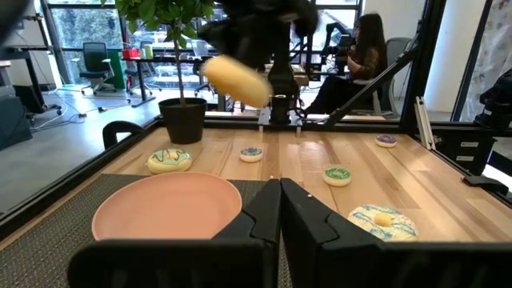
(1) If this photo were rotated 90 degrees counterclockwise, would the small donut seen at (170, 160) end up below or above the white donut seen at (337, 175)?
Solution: below
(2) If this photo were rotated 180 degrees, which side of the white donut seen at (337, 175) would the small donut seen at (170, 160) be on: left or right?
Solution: right
